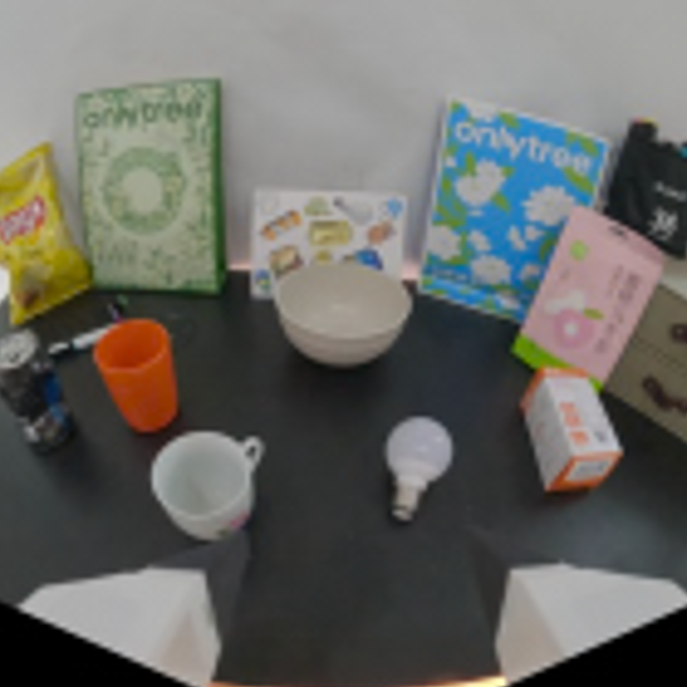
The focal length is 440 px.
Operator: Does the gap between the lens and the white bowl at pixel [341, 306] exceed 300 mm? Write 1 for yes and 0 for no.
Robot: 1
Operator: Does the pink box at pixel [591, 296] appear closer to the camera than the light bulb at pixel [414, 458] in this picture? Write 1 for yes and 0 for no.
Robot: 0
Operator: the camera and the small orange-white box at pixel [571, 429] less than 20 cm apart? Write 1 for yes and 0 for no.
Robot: 0
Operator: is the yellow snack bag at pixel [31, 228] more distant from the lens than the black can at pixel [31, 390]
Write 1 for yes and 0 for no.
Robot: 1
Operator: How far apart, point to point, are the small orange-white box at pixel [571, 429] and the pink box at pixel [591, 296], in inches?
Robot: 6.9 in
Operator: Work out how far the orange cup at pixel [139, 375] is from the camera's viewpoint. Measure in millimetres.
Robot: 335 mm from the camera.
